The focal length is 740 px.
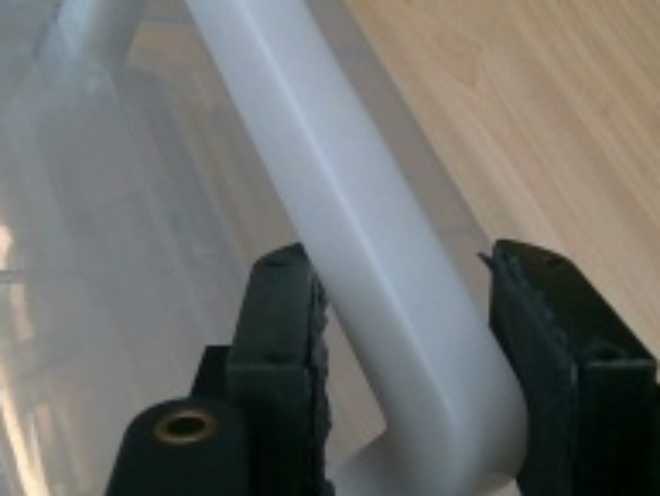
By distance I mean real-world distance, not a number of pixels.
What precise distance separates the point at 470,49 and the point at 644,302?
0.552 feet

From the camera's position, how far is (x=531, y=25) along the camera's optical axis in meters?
0.42

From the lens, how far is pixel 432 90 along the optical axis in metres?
0.41

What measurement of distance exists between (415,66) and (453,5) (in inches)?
1.94

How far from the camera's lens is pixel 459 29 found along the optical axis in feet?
1.39

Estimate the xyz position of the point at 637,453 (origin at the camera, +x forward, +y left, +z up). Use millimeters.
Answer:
(73, -31, -21)

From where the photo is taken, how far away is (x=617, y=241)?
0.37 metres

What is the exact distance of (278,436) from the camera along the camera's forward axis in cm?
7.6

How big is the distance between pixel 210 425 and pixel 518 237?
0.32 metres

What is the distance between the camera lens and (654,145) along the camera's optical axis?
38.8 cm

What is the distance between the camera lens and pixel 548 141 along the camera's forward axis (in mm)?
392

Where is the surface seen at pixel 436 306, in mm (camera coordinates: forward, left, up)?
(90, -13, -7)

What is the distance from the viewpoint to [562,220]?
1.227 ft

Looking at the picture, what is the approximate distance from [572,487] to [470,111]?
345 mm

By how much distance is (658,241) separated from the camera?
1.205 feet

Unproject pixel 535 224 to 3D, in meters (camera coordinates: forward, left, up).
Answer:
(0.374, -0.104, 0.012)
